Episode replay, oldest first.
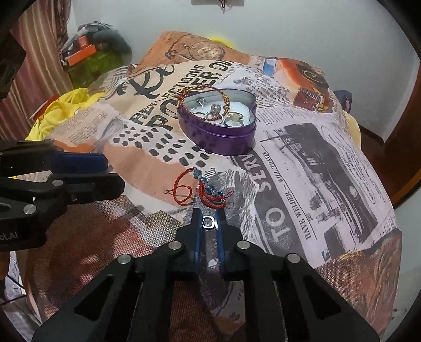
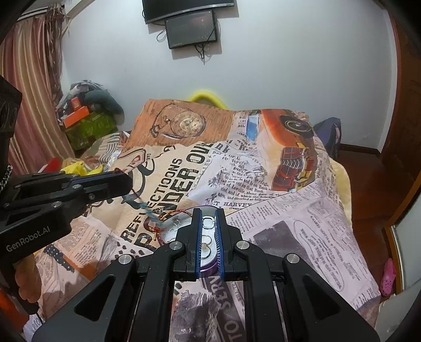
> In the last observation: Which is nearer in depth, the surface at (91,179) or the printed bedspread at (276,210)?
surface at (91,179)
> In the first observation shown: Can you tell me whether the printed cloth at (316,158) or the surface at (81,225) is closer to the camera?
surface at (81,225)
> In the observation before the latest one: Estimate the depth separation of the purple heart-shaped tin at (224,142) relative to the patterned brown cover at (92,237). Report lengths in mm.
54
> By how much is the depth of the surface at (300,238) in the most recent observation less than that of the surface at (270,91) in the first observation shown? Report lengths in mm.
68
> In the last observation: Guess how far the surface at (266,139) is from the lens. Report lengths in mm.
516
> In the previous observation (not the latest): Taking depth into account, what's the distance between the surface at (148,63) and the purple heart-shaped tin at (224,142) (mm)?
530
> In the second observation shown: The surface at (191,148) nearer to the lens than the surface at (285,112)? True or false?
true
